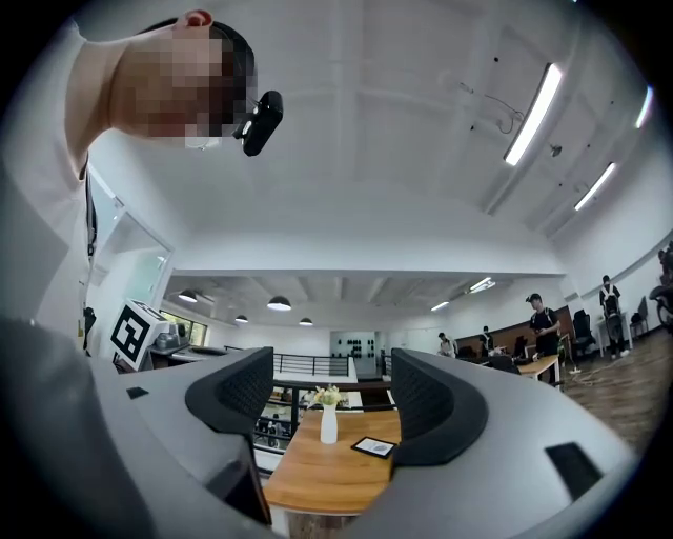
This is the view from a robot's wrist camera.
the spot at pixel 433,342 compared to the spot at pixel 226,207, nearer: The spot at pixel 226,207
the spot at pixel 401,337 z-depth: 6.68m
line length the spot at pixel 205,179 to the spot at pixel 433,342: 9.28m
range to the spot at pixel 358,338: 7.10m
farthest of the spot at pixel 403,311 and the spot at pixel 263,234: The spot at pixel 403,311
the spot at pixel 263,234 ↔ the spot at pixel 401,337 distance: 7.08m
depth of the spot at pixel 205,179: 2.06m
